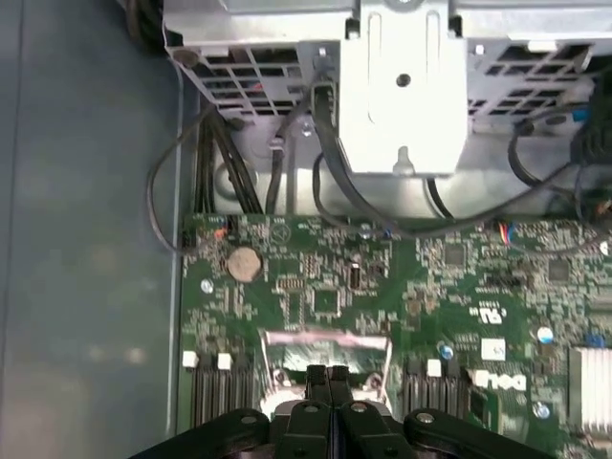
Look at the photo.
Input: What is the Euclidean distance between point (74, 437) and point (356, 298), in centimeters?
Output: My estimate is 14.8 cm.
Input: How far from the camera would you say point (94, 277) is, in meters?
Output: It's roughly 0.152 m from the lens.
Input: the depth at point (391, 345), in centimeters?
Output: Maybe 21.8 cm.
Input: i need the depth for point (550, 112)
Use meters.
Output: The depth is 0.207 m.
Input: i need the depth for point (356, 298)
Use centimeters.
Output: Looks like 22.3 cm.
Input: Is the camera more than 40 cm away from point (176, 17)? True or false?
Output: false
